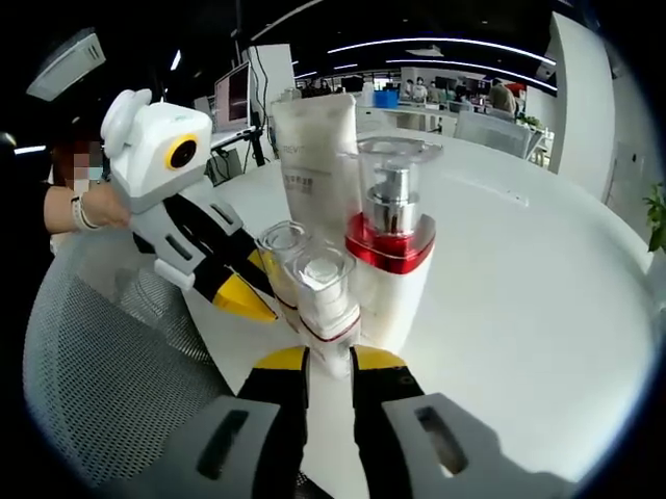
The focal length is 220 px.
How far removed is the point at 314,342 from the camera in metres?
0.119

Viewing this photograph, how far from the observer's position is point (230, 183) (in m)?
0.571

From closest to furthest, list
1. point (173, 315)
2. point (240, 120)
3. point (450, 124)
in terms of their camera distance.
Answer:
point (173, 315) → point (240, 120) → point (450, 124)

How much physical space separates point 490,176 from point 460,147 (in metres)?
0.319

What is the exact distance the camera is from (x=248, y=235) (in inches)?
6.72

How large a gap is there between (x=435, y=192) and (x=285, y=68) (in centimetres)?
464.4

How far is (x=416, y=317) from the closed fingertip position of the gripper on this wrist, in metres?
0.100

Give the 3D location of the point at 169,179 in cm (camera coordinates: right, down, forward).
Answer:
(-10.9, -4.7, 11.3)

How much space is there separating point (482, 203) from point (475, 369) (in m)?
0.332

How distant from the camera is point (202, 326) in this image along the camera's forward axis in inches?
8.19

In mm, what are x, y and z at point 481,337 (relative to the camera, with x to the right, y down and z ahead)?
(145, 86, 162)

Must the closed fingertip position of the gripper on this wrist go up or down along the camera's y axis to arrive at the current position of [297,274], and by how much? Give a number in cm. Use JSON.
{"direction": "up", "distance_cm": 4.4}

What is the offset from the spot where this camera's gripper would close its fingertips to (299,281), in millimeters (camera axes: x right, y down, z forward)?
(-25, -42, -36)

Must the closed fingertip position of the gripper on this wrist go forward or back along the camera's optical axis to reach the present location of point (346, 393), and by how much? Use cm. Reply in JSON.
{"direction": "forward", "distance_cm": 2.0}

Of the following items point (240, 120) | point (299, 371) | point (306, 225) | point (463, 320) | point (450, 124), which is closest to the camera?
point (299, 371)

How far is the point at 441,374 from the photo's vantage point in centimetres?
14.5

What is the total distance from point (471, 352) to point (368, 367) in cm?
13.5

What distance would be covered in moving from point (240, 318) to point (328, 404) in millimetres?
130

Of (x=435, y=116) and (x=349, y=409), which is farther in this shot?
(x=435, y=116)

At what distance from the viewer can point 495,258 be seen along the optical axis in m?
0.237

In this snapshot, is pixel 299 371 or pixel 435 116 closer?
pixel 299 371

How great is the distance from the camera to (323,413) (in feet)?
0.445

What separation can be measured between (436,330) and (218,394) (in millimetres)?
216

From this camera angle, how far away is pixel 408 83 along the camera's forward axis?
3.888 meters

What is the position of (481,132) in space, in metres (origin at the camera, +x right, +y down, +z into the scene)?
(0.777, -0.600, 0.811)

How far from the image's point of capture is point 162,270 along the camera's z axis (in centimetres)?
11.3

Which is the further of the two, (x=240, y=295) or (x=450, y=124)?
(x=450, y=124)
